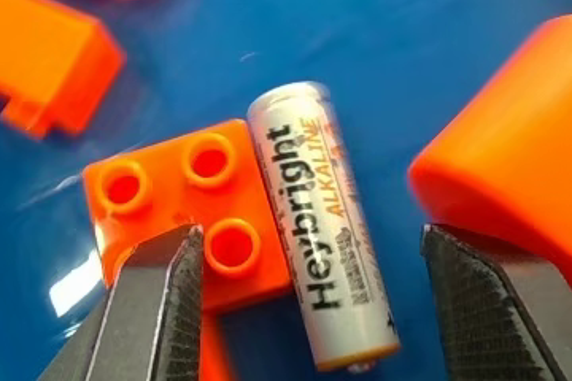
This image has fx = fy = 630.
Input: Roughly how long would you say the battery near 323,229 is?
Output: 5.2 centimeters
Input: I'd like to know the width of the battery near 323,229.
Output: 1.5 centimeters
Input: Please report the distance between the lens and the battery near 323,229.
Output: 10.7 centimeters
